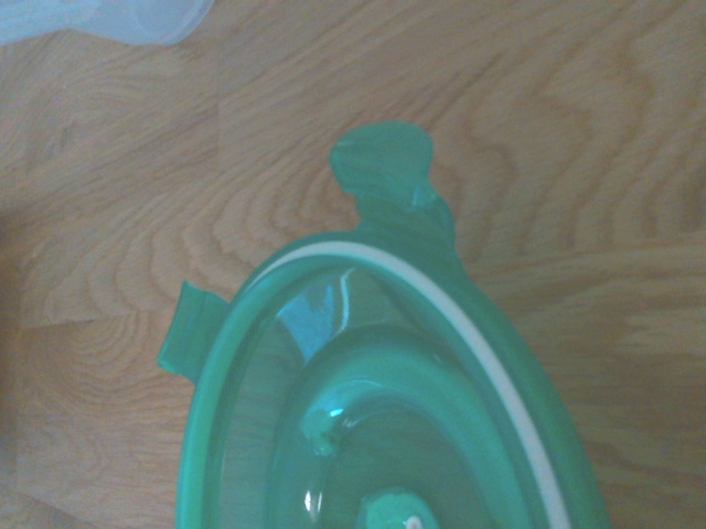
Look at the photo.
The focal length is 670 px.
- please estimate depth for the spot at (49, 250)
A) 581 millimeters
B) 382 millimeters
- B)
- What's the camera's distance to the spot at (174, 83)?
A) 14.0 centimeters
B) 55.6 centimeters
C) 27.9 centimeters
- C)
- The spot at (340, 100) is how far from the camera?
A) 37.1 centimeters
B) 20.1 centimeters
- B)
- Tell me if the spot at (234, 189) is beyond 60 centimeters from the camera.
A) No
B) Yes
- A)
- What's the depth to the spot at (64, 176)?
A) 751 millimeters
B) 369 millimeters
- B)
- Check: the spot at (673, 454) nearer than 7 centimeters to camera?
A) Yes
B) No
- B)
